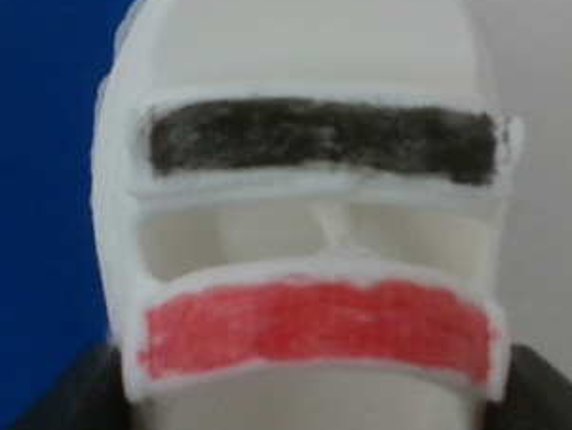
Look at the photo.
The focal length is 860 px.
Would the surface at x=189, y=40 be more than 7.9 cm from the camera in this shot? yes
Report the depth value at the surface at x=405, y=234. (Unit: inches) 4.0
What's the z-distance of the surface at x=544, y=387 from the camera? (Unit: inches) 4.1
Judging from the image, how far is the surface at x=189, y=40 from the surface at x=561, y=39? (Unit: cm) 10.4
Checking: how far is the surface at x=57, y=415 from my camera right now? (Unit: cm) 9.4
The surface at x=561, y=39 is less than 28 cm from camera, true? yes
